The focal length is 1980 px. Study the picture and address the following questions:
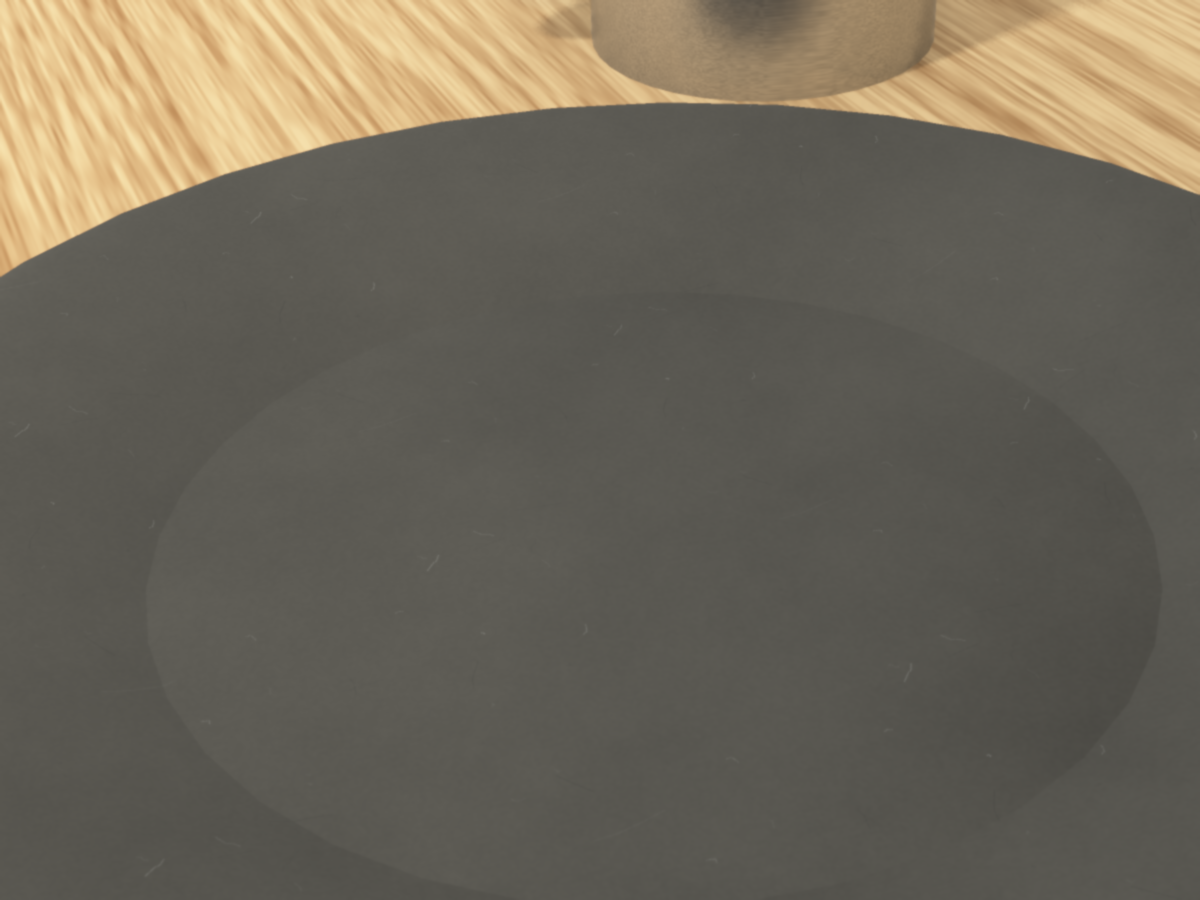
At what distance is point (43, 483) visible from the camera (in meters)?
0.293

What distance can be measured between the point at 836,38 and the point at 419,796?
0.747 ft

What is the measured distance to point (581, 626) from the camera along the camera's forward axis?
10.63 inches

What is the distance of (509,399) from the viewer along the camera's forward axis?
1.047 ft

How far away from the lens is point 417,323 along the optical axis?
1.114 ft

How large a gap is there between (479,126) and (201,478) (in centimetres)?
10.7

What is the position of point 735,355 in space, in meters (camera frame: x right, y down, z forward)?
(0.022, -0.016, 0.328)

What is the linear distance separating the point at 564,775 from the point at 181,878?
0.049 metres

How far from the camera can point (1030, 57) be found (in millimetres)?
436

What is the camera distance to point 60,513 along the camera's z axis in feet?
0.949

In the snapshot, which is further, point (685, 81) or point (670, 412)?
point (685, 81)

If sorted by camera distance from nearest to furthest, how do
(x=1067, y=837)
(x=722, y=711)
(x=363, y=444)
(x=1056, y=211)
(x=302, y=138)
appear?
(x=1067, y=837)
(x=722, y=711)
(x=363, y=444)
(x=1056, y=211)
(x=302, y=138)

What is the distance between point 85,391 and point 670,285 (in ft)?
0.334

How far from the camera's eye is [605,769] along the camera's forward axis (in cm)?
24.6

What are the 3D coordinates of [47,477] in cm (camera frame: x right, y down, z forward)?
(-8.2, 0.4, 29.5)

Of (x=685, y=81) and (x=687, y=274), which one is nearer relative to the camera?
(x=687, y=274)

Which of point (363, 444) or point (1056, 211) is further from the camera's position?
point (1056, 211)

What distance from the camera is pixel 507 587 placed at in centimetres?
27.8

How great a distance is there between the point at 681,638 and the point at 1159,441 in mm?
84

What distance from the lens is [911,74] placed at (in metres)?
0.431

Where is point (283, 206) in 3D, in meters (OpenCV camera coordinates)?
(-0.057, -0.044, 0.357)

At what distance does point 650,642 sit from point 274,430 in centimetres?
8.1

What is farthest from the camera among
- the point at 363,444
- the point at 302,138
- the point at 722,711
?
the point at 302,138
